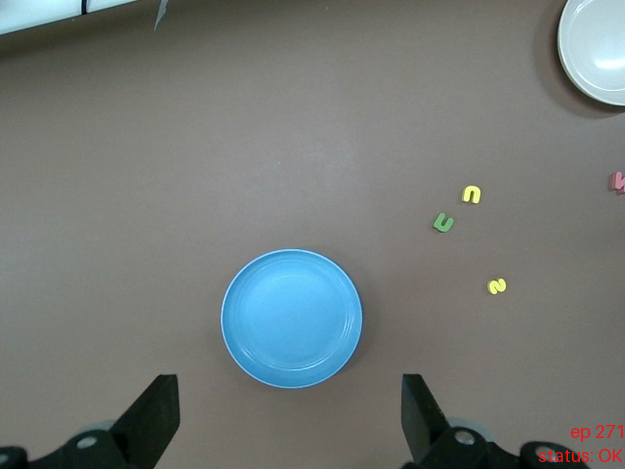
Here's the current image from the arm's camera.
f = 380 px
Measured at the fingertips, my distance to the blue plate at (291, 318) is 39.1 cm.
